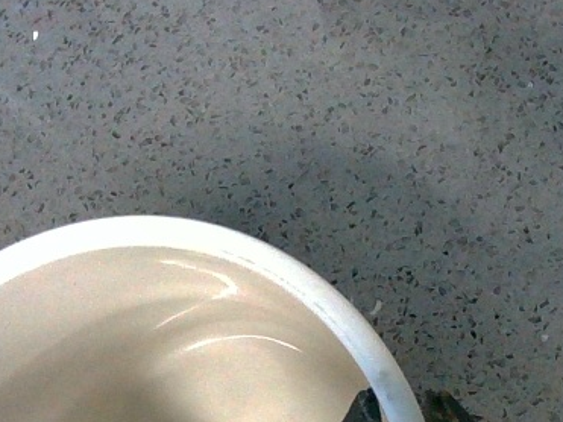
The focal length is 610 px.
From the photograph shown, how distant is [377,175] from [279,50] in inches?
2.29

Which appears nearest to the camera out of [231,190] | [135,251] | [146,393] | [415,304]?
[135,251]

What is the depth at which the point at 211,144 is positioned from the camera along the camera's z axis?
0.210 metres

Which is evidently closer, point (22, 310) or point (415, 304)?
point (22, 310)

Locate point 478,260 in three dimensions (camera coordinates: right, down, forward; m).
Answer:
(0.061, 0.015, 0.182)

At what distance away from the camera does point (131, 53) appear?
22.7 cm

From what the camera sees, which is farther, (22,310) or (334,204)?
(334,204)

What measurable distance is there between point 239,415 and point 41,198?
4.24 inches

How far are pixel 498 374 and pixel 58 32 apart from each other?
19.4 centimetres

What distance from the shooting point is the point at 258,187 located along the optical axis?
202mm

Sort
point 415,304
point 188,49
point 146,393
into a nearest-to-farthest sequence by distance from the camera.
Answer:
point 146,393
point 415,304
point 188,49

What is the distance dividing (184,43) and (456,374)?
147 mm

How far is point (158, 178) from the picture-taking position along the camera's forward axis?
20.8cm

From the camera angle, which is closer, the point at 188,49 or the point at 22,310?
the point at 22,310

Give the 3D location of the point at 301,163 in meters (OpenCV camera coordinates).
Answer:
(0.007, -0.015, 0.203)

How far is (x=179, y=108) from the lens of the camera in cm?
21.6

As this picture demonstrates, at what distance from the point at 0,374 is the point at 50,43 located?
153 mm

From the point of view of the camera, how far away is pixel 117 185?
0.209 m

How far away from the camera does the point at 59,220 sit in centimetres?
20.8

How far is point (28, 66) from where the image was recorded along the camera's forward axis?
0.231 meters

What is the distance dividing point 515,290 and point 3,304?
0.139 meters

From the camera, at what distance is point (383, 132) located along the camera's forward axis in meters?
0.202

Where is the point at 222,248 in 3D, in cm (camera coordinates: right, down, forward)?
(-0.9, 0.6, 9.2)
